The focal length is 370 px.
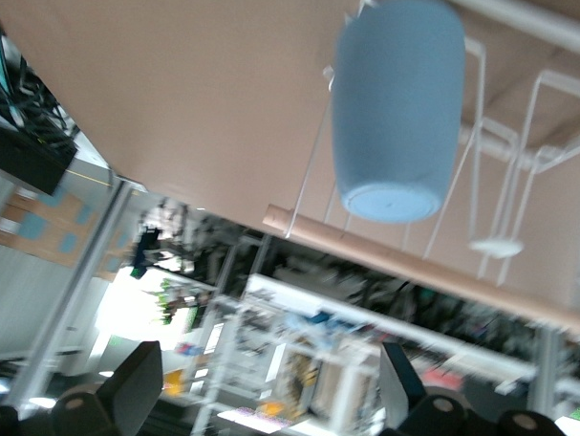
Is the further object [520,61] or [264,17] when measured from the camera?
[264,17]

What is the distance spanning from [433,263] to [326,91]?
0.711ft

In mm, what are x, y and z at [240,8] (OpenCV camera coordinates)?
(-42, -178, 316)

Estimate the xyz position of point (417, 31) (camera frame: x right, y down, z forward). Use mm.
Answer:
(64, -94, 187)

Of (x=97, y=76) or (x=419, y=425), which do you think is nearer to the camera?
(x=419, y=425)

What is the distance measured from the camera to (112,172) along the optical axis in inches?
35.73

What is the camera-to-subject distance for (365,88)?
0.19 metres

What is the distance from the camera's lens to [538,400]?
1.02m

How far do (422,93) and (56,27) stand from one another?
1.449 feet

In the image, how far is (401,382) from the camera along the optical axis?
119mm

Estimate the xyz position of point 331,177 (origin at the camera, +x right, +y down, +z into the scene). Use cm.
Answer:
(6.2, -6.1, 55.9)

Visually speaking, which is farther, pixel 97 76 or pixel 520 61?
pixel 97 76

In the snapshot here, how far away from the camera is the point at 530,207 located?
17.96 inches

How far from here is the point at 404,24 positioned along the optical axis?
189 millimetres

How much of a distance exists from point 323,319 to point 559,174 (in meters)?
1.93

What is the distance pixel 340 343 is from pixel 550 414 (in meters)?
1.47

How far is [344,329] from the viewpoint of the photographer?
2.26m

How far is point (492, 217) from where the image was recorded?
514 mm

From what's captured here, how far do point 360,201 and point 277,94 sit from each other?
256 mm

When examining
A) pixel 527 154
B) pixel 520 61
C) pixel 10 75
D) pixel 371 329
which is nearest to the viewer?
pixel 520 61

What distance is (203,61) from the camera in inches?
15.74

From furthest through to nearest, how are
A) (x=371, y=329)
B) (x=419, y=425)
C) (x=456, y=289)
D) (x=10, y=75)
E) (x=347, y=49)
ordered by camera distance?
(x=371, y=329) > (x=10, y=75) > (x=456, y=289) > (x=347, y=49) > (x=419, y=425)

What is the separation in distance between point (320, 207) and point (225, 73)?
0.33 m
